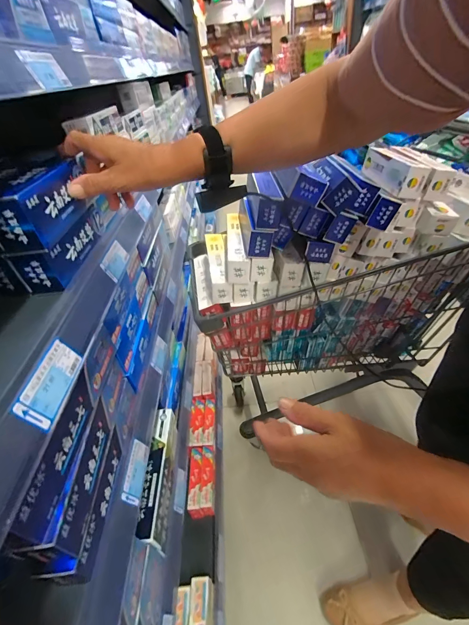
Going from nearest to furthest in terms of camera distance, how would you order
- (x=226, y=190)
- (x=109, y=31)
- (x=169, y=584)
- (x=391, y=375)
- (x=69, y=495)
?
1. (x=69, y=495)
2. (x=226, y=190)
3. (x=169, y=584)
4. (x=109, y=31)
5. (x=391, y=375)

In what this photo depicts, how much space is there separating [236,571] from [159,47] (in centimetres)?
190.9

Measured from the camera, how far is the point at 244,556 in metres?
1.078

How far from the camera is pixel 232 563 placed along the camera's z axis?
1058 mm

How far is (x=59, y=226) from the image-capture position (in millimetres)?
333

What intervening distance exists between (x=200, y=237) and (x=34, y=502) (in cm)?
136.4

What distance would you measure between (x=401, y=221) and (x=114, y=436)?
2.098 feet

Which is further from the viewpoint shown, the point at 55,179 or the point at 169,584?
the point at 169,584

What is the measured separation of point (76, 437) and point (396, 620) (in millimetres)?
920

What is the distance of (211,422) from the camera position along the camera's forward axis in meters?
0.902

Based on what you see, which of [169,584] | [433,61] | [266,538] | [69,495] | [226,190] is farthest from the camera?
[266,538]

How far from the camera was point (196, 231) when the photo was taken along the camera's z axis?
56.74 inches

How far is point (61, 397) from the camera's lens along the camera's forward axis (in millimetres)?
277

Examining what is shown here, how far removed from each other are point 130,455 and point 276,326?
1.268 feet

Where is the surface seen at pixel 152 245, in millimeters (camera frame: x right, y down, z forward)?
(-188, -153, 662)

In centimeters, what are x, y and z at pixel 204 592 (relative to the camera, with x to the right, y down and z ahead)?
(-6.3, 58.3, 60.7)

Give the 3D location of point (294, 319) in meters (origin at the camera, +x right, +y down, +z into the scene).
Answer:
(0.136, 0.014, 0.651)

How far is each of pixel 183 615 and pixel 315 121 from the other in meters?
0.885

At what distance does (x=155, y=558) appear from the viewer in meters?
0.479

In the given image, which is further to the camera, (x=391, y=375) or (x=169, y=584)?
(x=391, y=375)

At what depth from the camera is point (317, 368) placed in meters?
0.778

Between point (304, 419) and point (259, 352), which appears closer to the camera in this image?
point (304, 419)

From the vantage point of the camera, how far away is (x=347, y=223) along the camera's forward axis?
523 millimetres
